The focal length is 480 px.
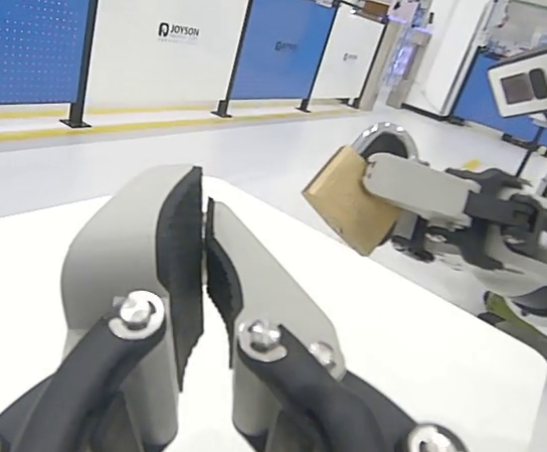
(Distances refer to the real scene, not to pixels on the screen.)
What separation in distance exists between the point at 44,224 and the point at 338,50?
15.787ft

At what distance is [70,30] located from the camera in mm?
2402

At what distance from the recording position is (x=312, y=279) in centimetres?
65.3

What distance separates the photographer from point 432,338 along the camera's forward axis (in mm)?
618

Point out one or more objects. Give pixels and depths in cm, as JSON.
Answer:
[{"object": "chrome shackle", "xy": [393, 134], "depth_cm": 26.9}]

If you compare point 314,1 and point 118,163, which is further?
point 314,1

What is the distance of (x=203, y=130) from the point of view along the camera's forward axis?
321.0cm

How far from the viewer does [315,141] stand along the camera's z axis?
12.702 ft

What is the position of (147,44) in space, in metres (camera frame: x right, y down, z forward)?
(-0.790, -1.140, 2.917)

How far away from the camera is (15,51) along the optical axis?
7.234 feet

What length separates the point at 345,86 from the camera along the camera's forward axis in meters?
5.410

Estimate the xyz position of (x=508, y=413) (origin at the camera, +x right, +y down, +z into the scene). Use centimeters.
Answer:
(24.8, 19.8, 53.3)

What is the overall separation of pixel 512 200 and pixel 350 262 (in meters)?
0.502

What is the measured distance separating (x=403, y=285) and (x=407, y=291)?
14 millimetres

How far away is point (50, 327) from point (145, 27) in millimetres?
2796

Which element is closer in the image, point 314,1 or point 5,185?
point 5,185

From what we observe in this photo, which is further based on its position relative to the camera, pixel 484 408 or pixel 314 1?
pixel 314 1

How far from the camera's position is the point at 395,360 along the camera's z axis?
1.818 feet
